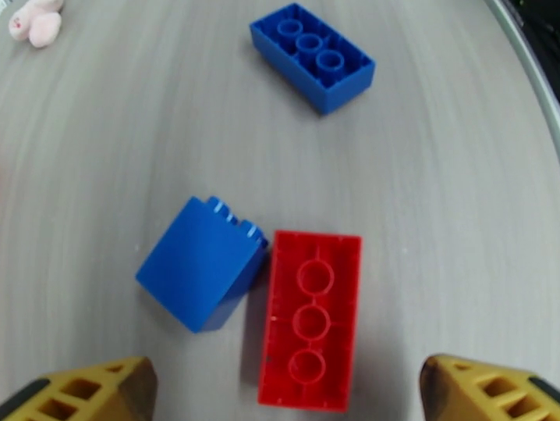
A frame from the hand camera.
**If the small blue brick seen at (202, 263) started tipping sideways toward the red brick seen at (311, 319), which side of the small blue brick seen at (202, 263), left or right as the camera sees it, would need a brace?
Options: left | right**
right

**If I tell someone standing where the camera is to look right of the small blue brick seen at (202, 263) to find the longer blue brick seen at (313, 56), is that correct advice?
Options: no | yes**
yes

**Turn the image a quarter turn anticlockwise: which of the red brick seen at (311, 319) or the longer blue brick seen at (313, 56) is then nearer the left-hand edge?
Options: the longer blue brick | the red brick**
the longer blue brick

